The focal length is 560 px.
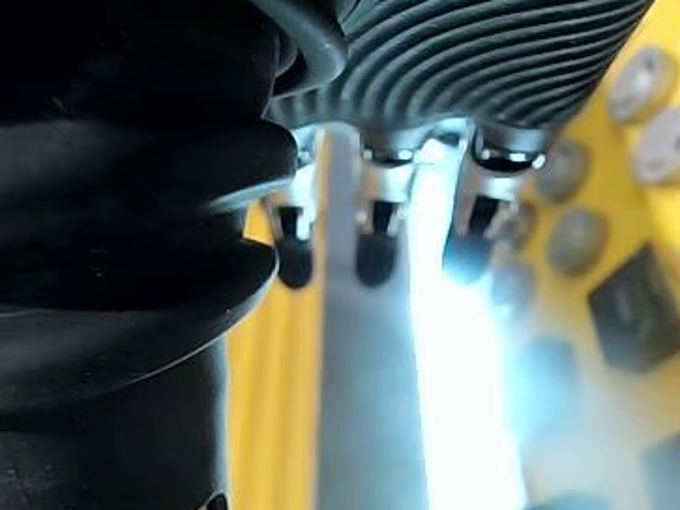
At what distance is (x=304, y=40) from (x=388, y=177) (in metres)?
0.09

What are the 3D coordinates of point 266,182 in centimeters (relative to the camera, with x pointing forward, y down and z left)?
(6.7, -0.8, 0.8)

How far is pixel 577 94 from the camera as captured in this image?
0.12 m

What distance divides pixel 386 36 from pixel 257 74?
1.40 inches

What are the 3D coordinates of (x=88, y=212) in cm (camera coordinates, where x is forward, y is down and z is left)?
(4.9, -0.4, 2.2)

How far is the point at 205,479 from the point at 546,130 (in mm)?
100

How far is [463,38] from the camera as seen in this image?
9.3cm

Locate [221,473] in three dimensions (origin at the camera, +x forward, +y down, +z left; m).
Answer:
(0.075, 0.030, 0.016)

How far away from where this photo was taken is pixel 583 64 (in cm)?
10.4

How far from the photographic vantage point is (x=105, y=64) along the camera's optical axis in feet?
0.16

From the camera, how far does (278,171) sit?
6.8cm

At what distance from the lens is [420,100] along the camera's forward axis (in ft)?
0.37

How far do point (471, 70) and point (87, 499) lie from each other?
3.48 inches

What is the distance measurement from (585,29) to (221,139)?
0.07m

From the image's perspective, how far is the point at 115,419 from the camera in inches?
2.31

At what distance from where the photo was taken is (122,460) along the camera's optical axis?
0.06 m

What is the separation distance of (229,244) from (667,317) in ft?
2.14

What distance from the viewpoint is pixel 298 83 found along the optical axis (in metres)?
0.08
